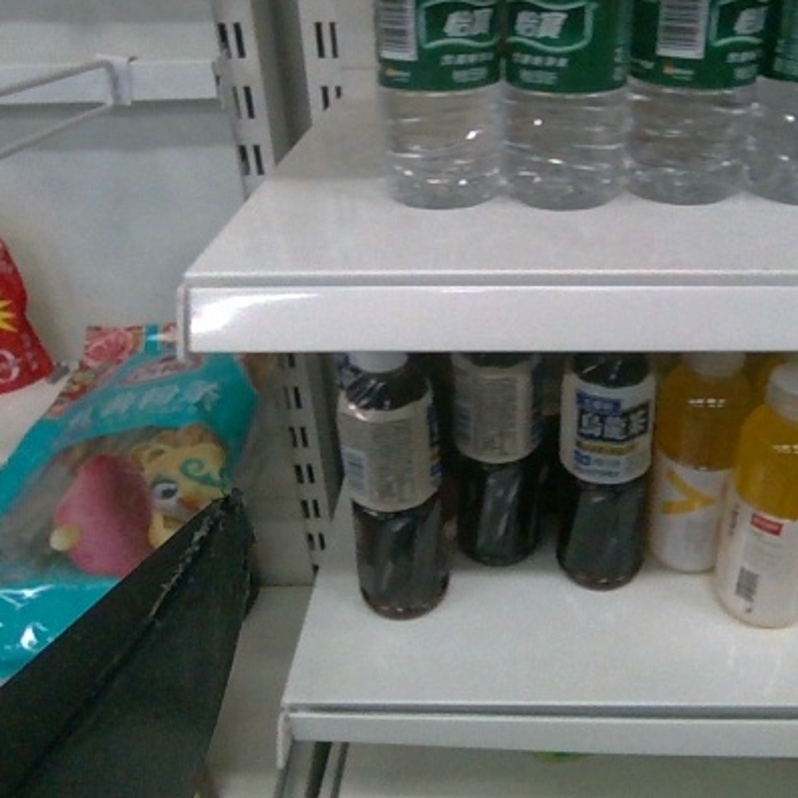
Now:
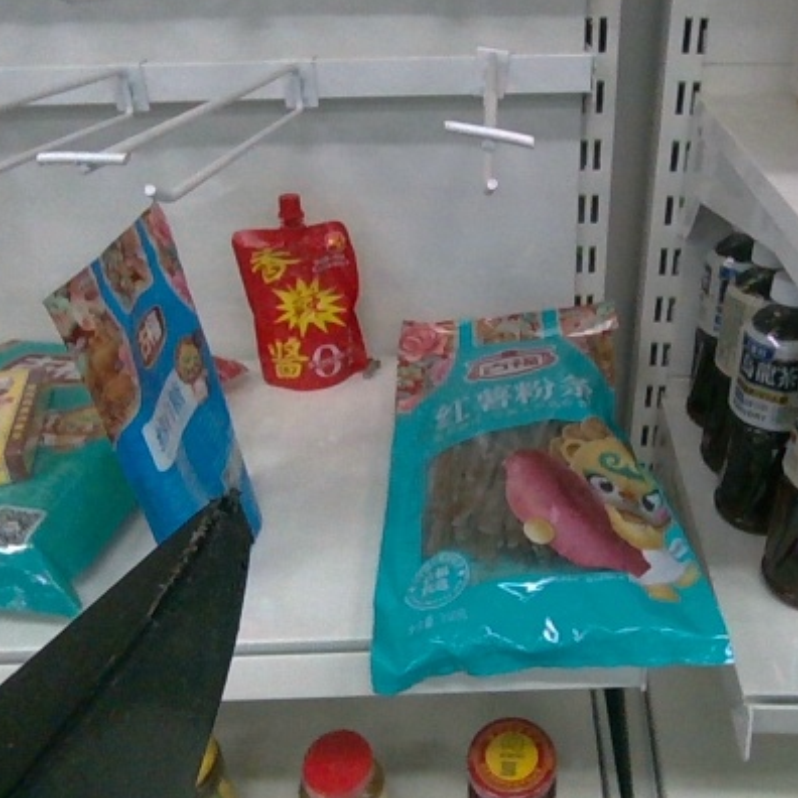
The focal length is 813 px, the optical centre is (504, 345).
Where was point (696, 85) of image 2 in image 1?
[338, 89]
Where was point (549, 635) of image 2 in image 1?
[26, 643]
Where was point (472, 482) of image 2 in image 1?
[51, 489]
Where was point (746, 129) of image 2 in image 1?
[327, 135]
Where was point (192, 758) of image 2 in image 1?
on the gripper
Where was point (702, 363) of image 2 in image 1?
hidden
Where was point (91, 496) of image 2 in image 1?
out of view
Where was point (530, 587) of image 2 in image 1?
[27, 594]
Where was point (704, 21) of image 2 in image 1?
[332, 25]
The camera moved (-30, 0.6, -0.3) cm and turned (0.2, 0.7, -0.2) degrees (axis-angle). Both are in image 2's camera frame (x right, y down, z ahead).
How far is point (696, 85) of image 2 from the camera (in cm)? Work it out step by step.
Match in image 1: (338, 89)
Lens distortion: small
With the camera's turn undone = (338, 89) rotated by (-0.2, -0.7, 0.2) degrees = (329, 91)
Parallax in x = 329 - 696 = -367 px
Pixels from centre = 329 - 504 = -175 px
Depth = (focal length * move right - pixels from centre * move ahead) / parallax = (813 * (-30) - (-175) * (-0.3)) / (-367) = (-24390 - 52.5) / (-367) = -24442.5 / (-367) = 66.6 cm
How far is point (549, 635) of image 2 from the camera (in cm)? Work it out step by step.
Match in image 1: (26, 643)
Lens distortion: small
With the camera's turn undone = (26, 643) rotated by (-0.2, -0.7, 0.2) degrees = (11, 647)
Parallax in x = 11 - 549 = -538 px
Pixels from centre = 11 - 504 = -493 px
Depth = (focal length * move right - pixels from centre * move ahead) / parallax = (813 * (-30) - (-493) * (-0.3)) / (-538) = (-24390 - 147.9) / (-538) = -24537.9 / (-538) = 45.6 cm
